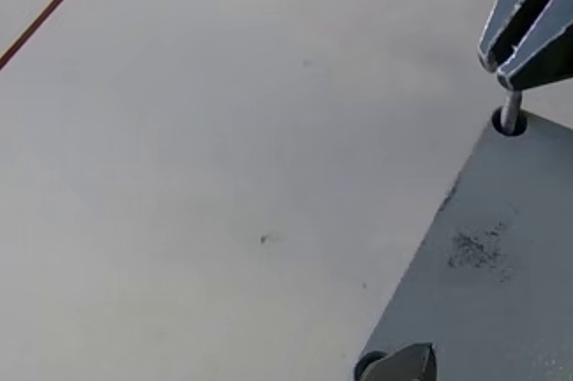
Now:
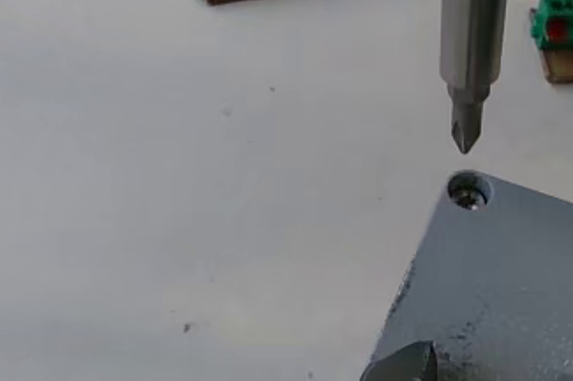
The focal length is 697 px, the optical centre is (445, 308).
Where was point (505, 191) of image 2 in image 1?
[539, 126]
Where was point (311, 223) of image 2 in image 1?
[373, 161]
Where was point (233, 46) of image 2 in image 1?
[314, 7]
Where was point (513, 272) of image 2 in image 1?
[541, 191]
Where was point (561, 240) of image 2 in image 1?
out of view
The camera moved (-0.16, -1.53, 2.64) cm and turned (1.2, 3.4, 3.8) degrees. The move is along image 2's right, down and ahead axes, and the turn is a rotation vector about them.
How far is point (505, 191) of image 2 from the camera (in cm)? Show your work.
Same point in image 1: (539, 126)
Lens distortion: small
With the camera's turn undone = (539, 126) rotated by (-1.2, -3.4, -3.8) degrees = (485, 138)
Disparity in y = 138 − 191 = -53 px
Pixels from centre = 138 − 308 = -170 px
Depth = (focal length × move down − pixels from centre × move ahead) ÷ disparity = (697 × (-1.53) − (-170) × 2.64) ÷ (-53) = (-1066.41 − (-448.8)) ÷ (-53) = -617.61 ÷ (-53) = 11.7 cm
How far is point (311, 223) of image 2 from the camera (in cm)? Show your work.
Same point in image 1: (373, 161)
Lens distortion: small
With the camera's turn undone = (373, 161) rotated by (-1.2, -3.4, -3.8) degrees = (322, 181)
Disparity in y = 181 − 223 = -42 px
Pixels from centre = 181 − 308 = -127 px
Depth = (focal length × move down − pixels from centre × move ahead) ÷ disparity = (697 × (-1.53) − (-127) × 2.64) ÷ (-42) = (-1066.41 − (-335.28)) ÷ (-42) = -731.13 ÷ (-42) = 17.4 cm
